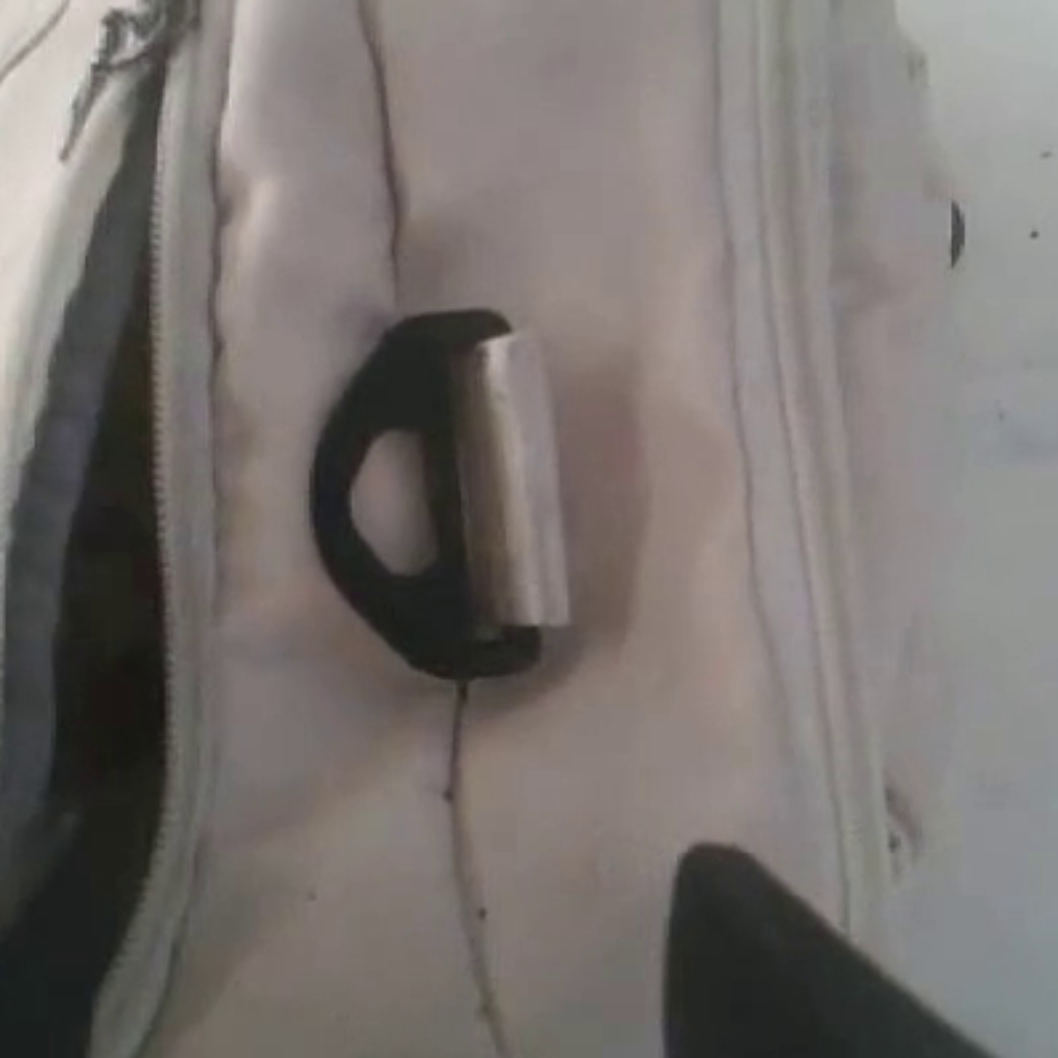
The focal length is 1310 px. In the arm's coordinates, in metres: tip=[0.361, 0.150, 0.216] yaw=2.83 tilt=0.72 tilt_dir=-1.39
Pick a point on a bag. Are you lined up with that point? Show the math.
Bag: pixel (486, 499)
Where the gripper would land if lowered straight down: (530, 944)
Error right in the image ≈ -0.007 m
Error up in the image ≈ 0.061 m
Image right, in the arm's axes = (cos(yaw), sin(yaw)) = (cos(2.83), sin(2.83)) = (-0.952, 0.307)
Image up, in the arm's axes = (-sin(yaw), cos(yaw)) = (-0.307, -0.952)
Move = error right · image right + error up · image up = -0.007 · (-0.952, 0.307) + 0.061 · (-0.307, -0.952) = (-0.012, -0.060) m
Goal = tip + move = (0.361, 0.150) + (-0.012, -0.060) = (0.349, 0.090) m
Distance to move = √((-0.012)² + (-0.060)²) = 0.061 m
Lined up (within 0.02 m)? 0.061 ≥ 0.02, so no
